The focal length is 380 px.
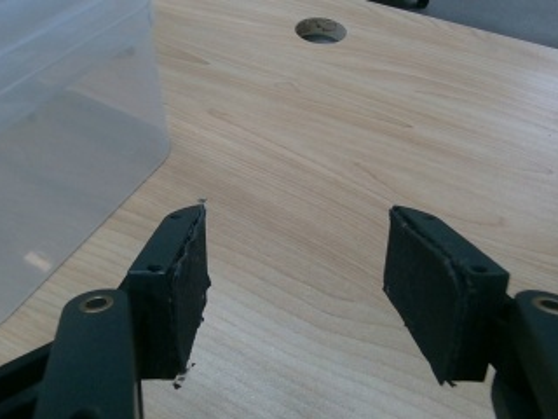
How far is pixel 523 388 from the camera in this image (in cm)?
6.5

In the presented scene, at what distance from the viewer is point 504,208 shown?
0.797 feet

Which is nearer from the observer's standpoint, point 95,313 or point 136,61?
point 95,313

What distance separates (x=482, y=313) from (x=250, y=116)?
0.237 m

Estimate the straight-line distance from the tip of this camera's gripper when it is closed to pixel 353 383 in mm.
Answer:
99

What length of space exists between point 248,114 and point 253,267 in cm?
13.0

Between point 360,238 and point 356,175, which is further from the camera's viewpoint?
point 356,175

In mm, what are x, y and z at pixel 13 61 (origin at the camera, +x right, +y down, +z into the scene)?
(-96, -53, 131)

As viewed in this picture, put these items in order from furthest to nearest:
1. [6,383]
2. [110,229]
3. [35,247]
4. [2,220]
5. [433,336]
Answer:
[110,229], [35,247], [2,220], [433,336], [6,383]

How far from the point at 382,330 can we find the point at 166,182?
0.506ft

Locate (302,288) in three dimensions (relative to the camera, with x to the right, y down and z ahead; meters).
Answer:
(0.012, 0.042, 0.201)

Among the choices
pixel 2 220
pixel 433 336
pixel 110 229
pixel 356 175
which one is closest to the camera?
pixel 433 336

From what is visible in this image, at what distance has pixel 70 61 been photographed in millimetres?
153

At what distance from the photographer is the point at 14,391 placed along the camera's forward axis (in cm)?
5.9

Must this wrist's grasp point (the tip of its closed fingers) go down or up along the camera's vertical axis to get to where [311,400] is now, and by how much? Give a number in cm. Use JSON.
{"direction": "down", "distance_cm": 7.7}

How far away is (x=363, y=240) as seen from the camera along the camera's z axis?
22.2 centimetres

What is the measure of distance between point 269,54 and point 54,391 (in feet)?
1.085

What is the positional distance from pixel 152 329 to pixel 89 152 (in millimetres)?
144

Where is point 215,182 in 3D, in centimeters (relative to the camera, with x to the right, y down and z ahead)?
(-4.1, -1.7, 24.2)

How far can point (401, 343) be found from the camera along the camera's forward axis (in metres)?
0.187

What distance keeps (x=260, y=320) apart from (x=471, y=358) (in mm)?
126

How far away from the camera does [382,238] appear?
224mm

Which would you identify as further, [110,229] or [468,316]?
[110,229]

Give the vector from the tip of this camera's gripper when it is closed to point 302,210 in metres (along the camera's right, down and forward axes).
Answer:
(0.010, -0.008, 0.120)

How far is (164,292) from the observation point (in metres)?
0.070

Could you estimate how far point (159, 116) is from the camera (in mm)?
226

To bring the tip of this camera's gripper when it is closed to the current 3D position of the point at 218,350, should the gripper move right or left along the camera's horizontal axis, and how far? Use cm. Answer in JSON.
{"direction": "left", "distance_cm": 3.3}
